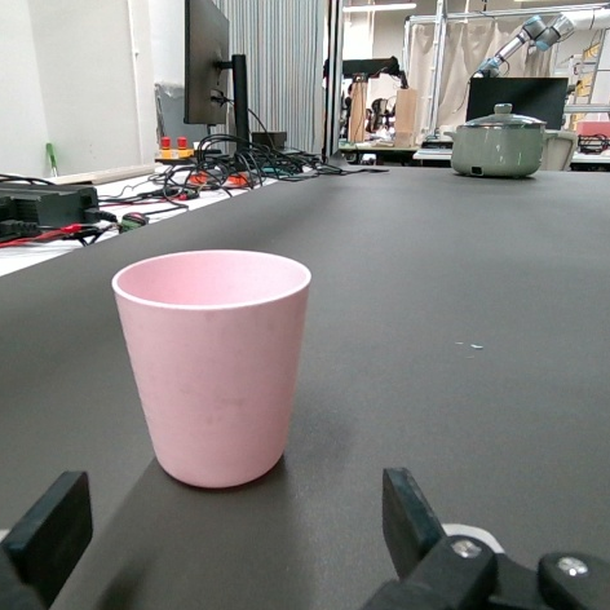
Would the cup located at column 215, row 366 go between two walls 3 cm apart? Write 1 for yes and 0 for no. Answer: 0
